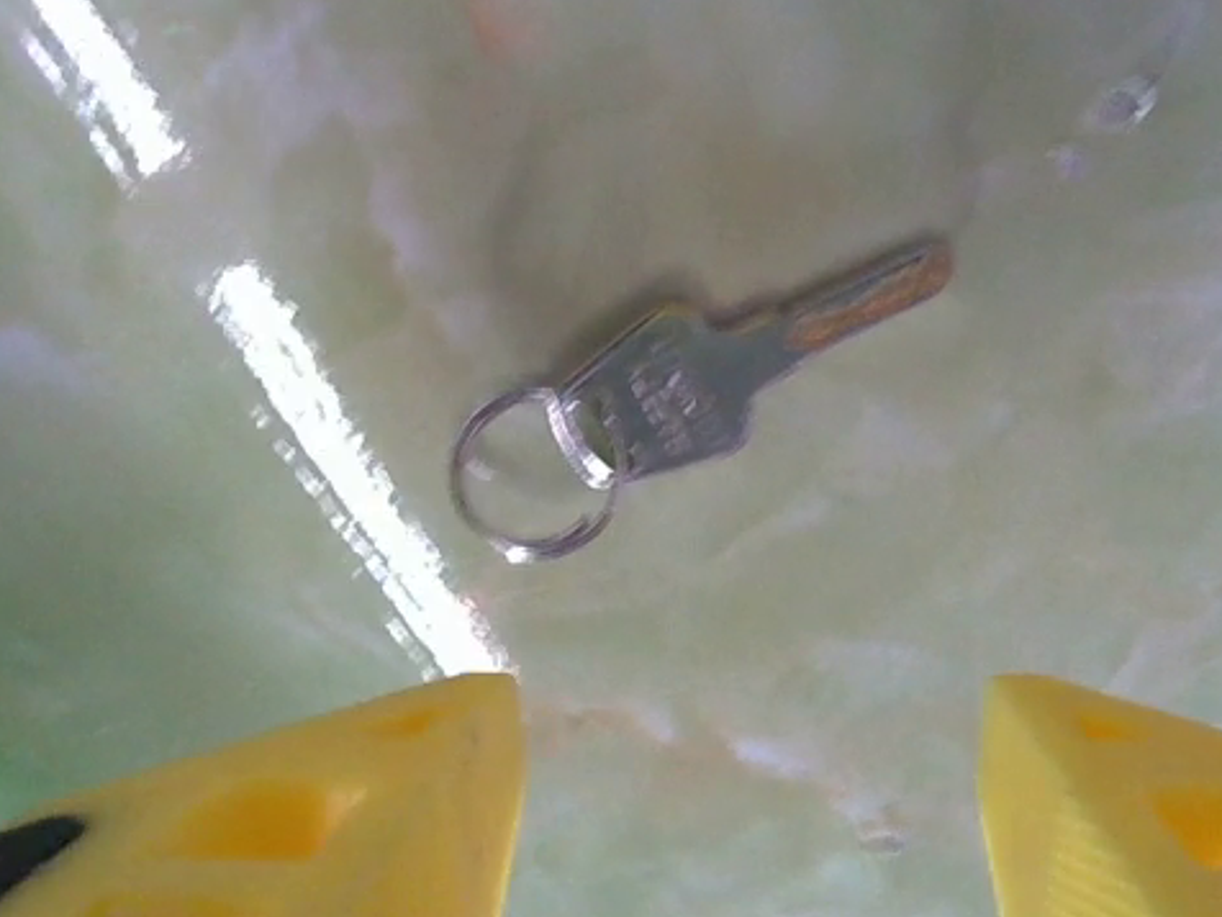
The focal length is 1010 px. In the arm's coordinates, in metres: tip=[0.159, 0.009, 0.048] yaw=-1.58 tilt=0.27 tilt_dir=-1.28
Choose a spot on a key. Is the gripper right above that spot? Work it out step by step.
Key: pixel (666, 399)
Spot straight below the gripper: (671, 448)
Gap right in the image ≈ 0.000 m
Gap up in the image ≈ 0.008 m
Image right, in the arm's axes = (cos(yaw), sin(yaw)) = (cos(-1.58), sin(-1.58)) = (-0.009, -1.000)
Image up, in the arm's axes = (-sin(yaw), cos(yaw)) = (1.000, -0.009)
Move = gap right * image right + gap up * image up = 0.000 * (-0.009, -1.000) + 0.008 * (1.000, -0.009) = (0.008, 0.000) m
Goal = tip + move = (0.159, 0.009) + (0.008, 0.000) = (0.167, 0.009) m
Length of the move = sqrt(0.008^2 + 0.000^2) = 0.008 m
Lined up (within 0.02 m)? 0.008 < 0.02, so yes
